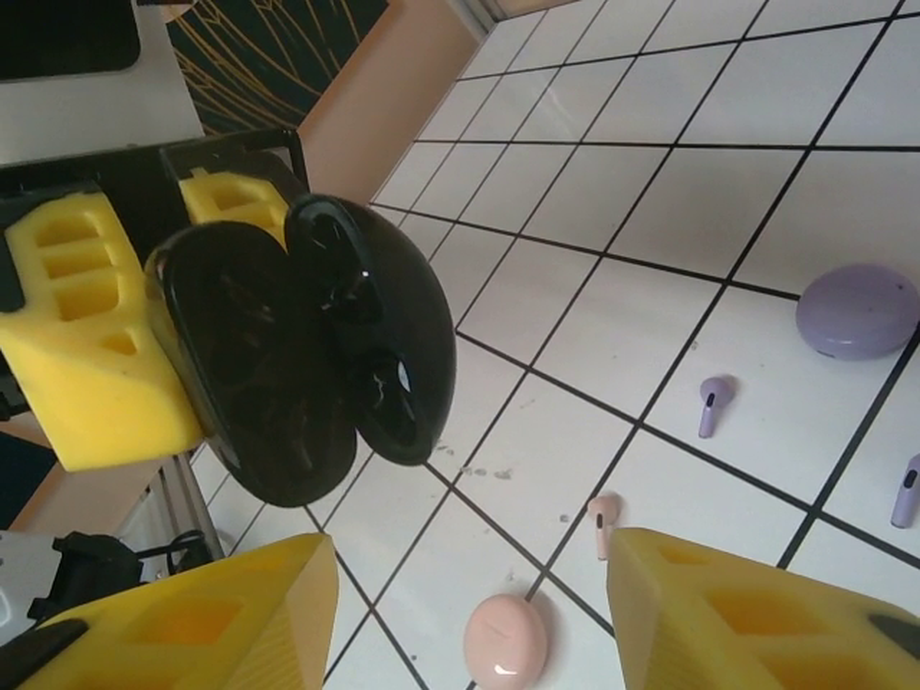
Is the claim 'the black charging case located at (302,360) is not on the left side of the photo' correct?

No.

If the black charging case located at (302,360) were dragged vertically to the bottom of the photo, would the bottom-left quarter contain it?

Yes.

